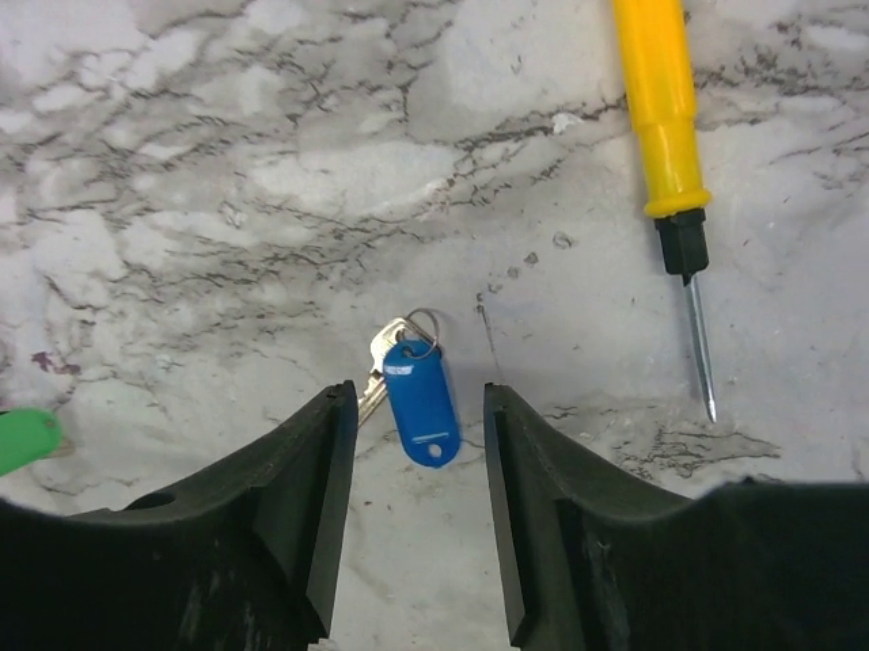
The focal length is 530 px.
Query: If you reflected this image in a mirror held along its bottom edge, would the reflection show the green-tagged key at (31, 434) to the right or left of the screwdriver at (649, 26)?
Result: left
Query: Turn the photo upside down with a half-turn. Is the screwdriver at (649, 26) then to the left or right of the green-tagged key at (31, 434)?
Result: left
